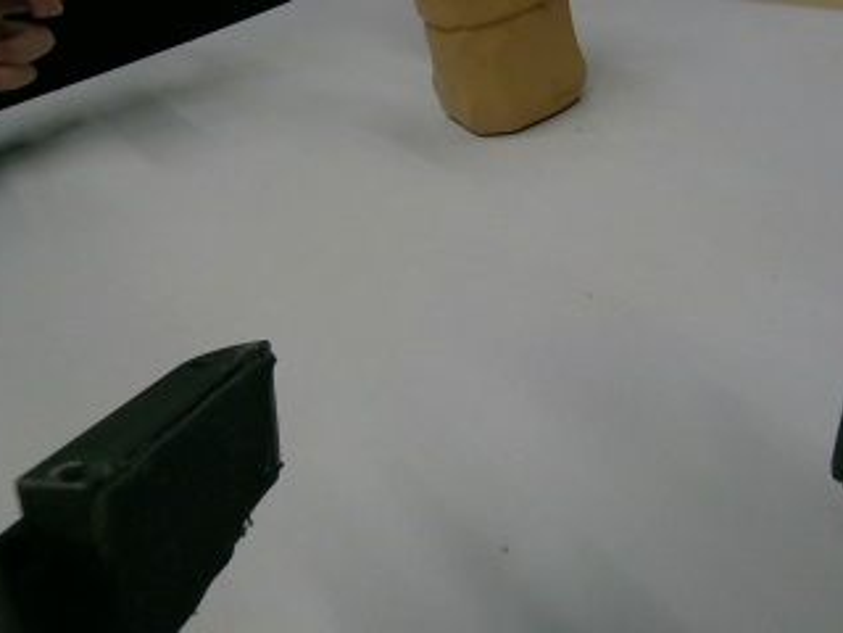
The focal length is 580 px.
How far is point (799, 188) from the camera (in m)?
0.230
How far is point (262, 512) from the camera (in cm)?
17.2
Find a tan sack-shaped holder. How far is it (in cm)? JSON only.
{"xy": [507, 59], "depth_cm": 28.3}
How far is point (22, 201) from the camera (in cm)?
36.7
